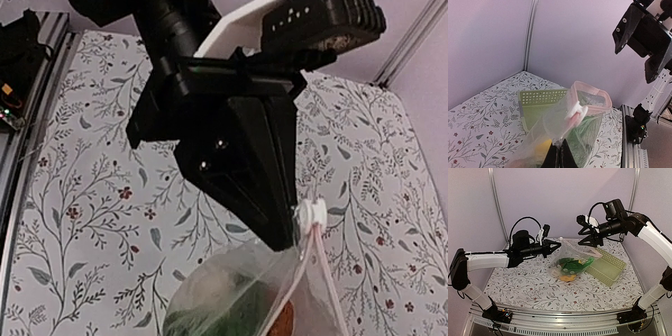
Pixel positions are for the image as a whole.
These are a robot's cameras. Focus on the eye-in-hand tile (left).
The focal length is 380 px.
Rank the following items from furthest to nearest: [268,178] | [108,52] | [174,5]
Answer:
1. [108,52]
2. [174,5]
3. [268,178]

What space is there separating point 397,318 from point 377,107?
457mm

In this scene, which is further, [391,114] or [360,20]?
[391,114]

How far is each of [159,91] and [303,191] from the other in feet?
1.425

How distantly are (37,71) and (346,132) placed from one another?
1.854 ft

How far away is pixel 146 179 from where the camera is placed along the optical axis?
0.528m

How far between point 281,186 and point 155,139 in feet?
0.248

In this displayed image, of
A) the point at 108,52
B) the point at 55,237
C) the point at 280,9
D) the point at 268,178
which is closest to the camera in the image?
the point at 280,9

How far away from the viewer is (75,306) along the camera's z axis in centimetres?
40.3

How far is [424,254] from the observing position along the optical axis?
576 mm

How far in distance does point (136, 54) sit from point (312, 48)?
0.558m

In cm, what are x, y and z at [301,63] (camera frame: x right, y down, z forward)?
(4.0, -5.6, 19.5)

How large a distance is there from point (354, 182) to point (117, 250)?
401 millimetres

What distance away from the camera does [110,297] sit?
0.422 metres

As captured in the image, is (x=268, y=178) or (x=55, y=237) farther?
(x=55, y=237)

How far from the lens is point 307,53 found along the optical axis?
0.593 feet

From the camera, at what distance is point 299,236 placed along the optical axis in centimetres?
18.1

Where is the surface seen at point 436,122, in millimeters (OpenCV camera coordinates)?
(433, -99, 700)

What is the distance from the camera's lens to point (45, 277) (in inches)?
16.25

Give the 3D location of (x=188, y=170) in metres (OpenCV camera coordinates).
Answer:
(-0.021, 0.001, 0.222)

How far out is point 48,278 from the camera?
41.4 centimetres

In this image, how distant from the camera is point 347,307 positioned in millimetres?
488

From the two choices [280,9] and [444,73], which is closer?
[280,9]
